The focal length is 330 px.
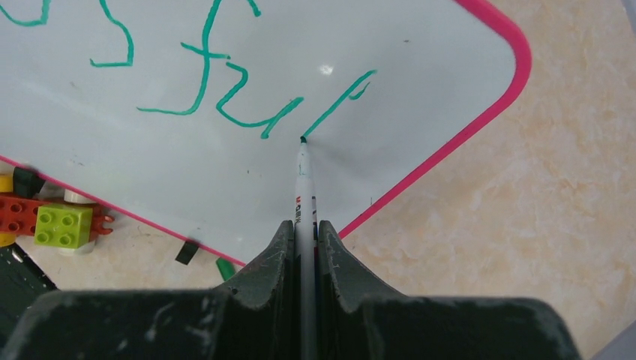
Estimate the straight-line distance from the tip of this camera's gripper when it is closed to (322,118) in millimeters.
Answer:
56

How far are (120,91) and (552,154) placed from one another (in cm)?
45.8

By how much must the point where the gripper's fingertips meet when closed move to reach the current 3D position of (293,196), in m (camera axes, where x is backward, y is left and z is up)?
(-0.070, 0.013, 0.011)

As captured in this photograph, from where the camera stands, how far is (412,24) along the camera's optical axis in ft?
0.402

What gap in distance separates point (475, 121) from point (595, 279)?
0.446 meters

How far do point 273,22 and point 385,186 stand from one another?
4.14 inches

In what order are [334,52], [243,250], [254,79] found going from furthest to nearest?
[243,250]
[254,79]
[334,52]

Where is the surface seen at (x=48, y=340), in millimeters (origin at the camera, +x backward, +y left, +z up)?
(-31, 26, -15)

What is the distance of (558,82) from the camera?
39.1cm

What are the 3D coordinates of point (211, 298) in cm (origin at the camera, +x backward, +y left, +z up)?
(-3.4, 1.1, -1.2)

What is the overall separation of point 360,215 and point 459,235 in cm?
22.4

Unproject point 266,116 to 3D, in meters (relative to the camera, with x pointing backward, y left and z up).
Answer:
(-0.174, 0.028, 0.035)

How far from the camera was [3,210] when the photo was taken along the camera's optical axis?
269 millimetres

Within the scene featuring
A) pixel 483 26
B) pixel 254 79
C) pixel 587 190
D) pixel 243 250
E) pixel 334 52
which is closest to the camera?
pixel 483 26

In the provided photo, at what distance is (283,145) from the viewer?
0.187 metres

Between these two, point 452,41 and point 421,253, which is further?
point 421,253

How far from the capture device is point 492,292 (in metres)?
0.402

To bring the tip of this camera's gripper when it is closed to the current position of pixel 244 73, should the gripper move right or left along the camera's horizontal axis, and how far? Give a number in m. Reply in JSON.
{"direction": "left", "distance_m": 0.032}

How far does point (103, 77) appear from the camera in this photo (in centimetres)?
18.2

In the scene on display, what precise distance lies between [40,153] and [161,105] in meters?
0.151

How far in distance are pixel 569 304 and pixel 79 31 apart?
58.0cm

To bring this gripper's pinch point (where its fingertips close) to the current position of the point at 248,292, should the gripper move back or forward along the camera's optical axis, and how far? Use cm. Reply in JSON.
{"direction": "back", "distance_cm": 7.9}

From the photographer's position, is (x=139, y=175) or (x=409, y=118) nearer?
(x=409, y=118)

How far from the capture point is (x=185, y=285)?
33.0 centimetres

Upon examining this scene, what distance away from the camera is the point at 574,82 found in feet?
1.295

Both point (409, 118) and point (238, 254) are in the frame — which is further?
point (238, 254)

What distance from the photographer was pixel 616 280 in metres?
0.439
